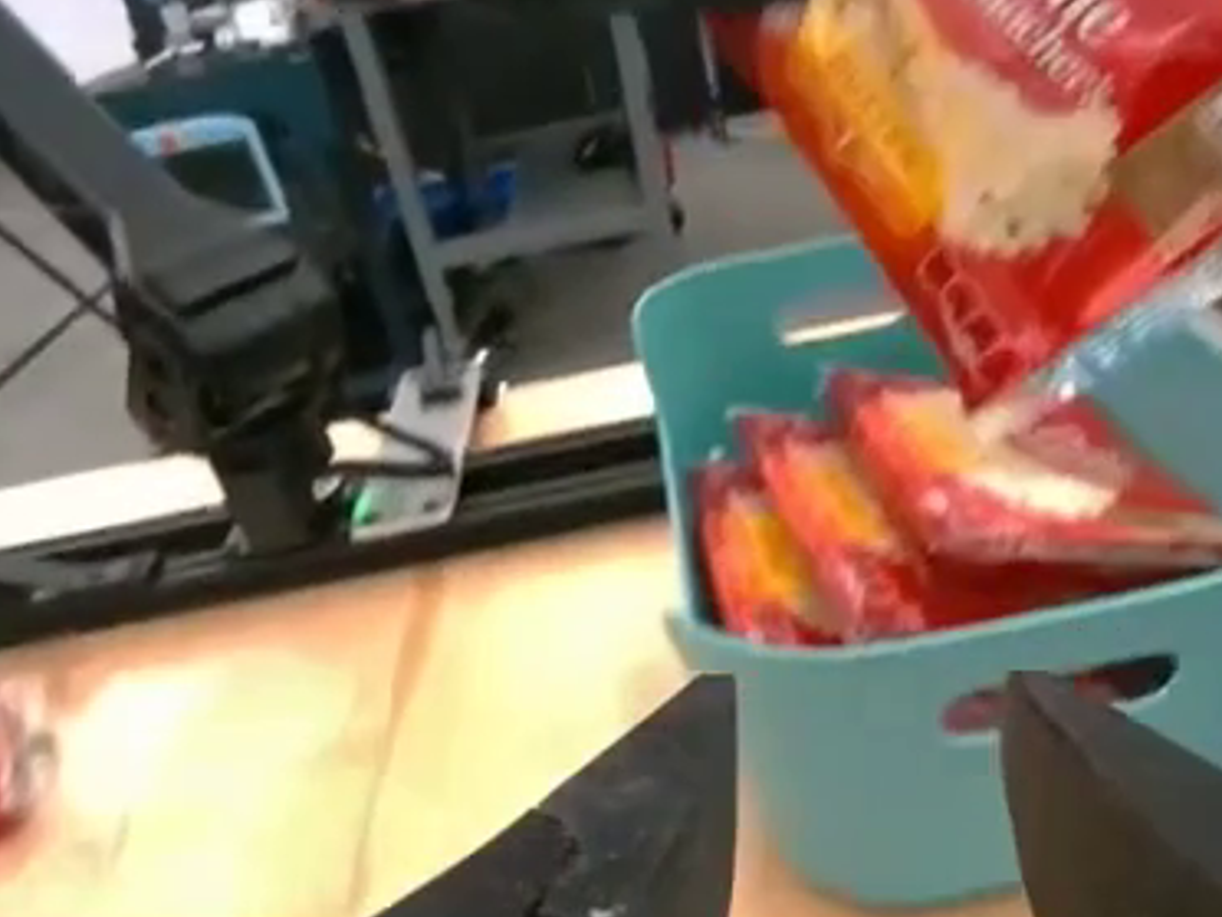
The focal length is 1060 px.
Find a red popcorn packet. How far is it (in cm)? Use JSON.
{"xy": [1046, 494], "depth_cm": 32.1}
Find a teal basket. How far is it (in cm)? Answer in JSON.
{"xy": [878, 787], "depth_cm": 27.1}
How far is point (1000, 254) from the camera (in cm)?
27.1
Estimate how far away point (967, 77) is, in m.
0.26
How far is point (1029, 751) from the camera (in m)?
0.10
